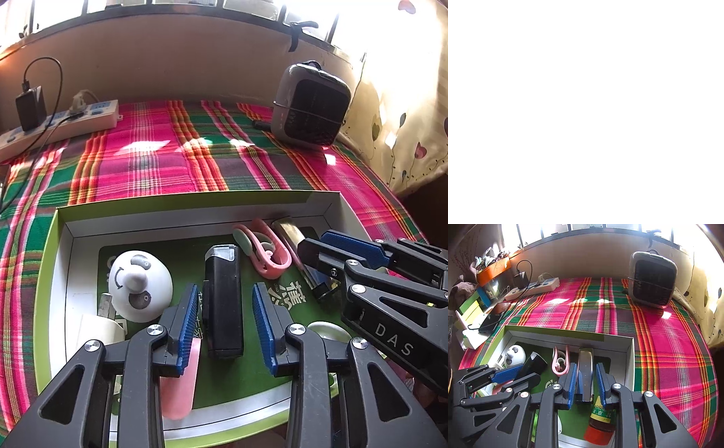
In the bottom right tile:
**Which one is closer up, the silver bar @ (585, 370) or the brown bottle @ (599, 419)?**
brown bottle

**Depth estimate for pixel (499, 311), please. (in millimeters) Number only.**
273

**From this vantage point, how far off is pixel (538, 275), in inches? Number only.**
16.8

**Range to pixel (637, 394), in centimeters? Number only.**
7.0

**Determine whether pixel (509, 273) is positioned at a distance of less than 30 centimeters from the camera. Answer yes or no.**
no

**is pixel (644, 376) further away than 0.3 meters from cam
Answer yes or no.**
no

